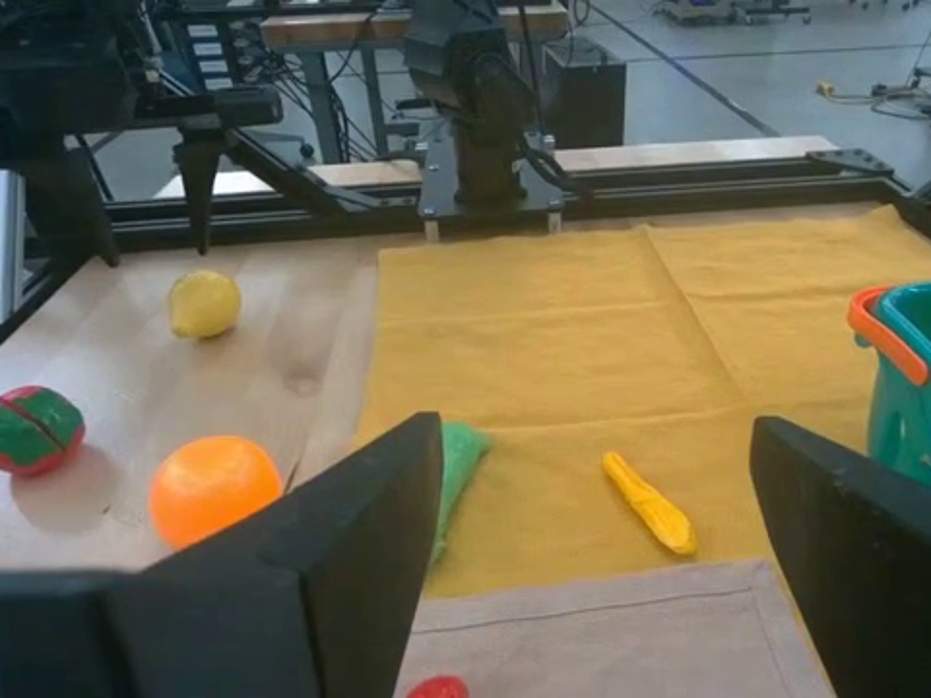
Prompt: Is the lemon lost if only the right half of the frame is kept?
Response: yes

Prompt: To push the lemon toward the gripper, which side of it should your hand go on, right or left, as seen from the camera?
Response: left

